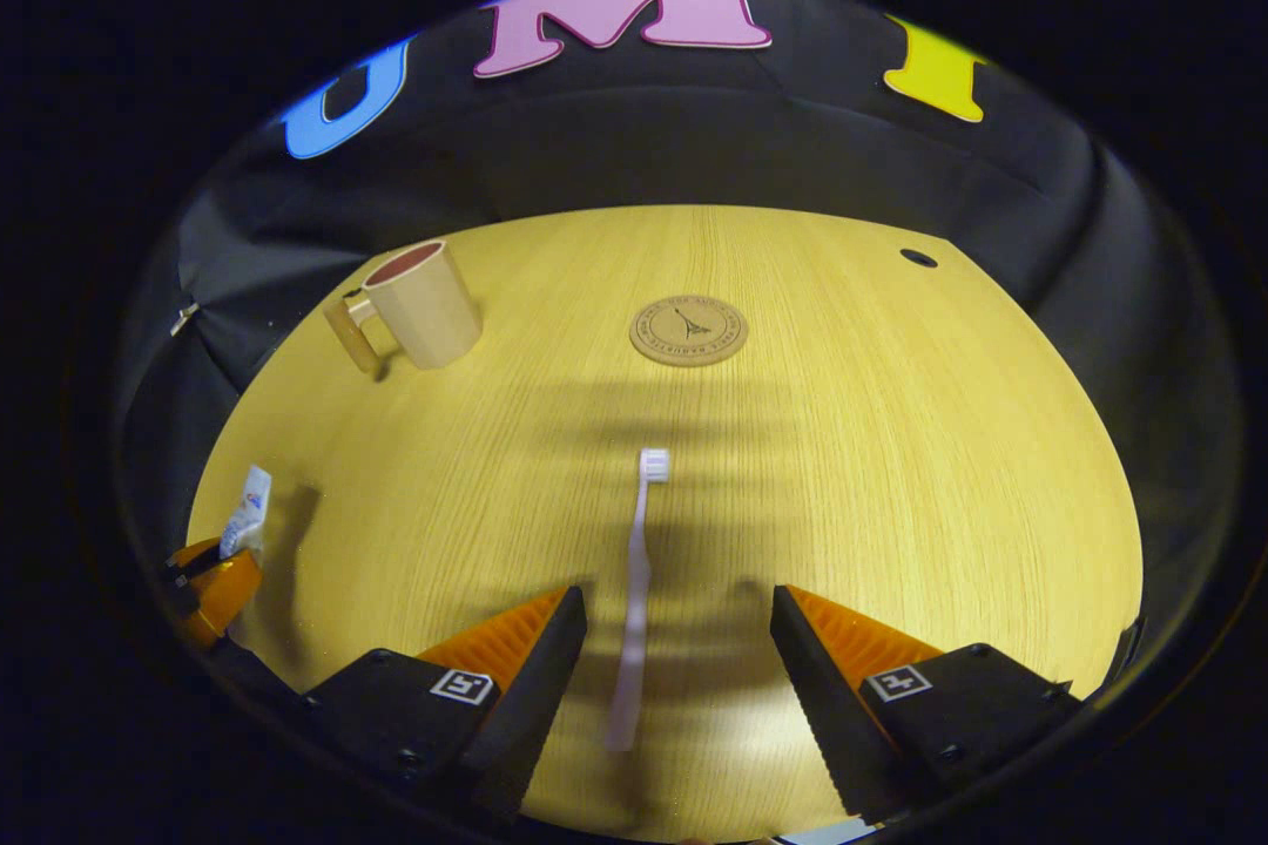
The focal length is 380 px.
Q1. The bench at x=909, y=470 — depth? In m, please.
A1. Approx. 0.201 m.

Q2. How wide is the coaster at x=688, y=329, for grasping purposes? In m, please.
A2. Approx. 0.090 m.

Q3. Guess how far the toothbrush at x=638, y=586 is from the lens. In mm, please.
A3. Approx. 175 mm.

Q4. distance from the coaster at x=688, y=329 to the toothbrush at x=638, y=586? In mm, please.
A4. Approx. 211 mm.

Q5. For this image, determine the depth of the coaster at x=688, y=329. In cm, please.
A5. Approx. 28.2 cm.

